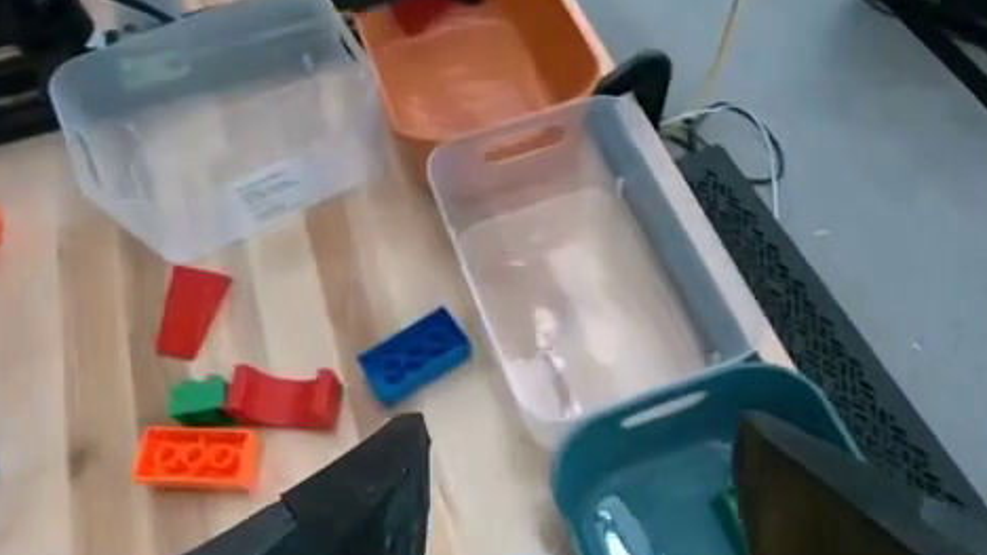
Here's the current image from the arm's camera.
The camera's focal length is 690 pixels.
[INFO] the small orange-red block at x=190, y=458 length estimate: 7cm.
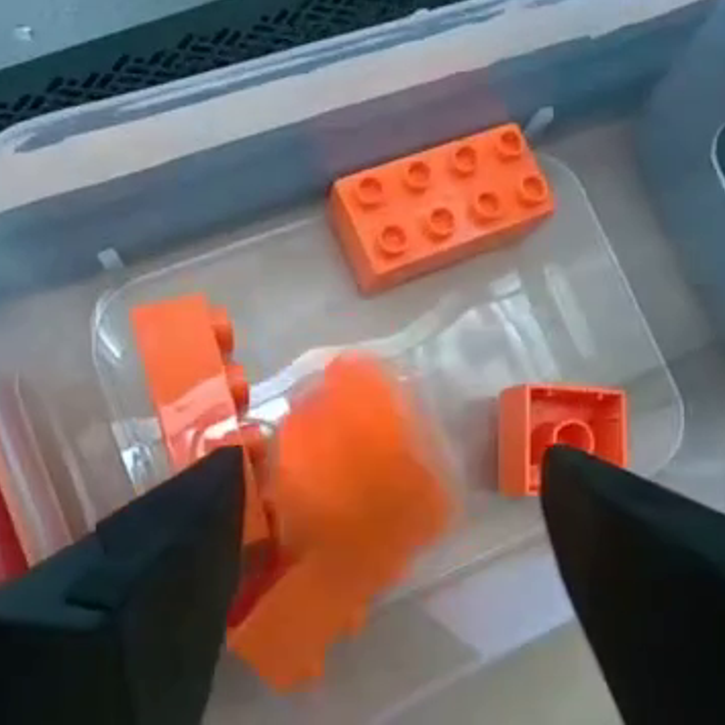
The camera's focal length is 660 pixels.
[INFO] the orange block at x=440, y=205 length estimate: 7cm.
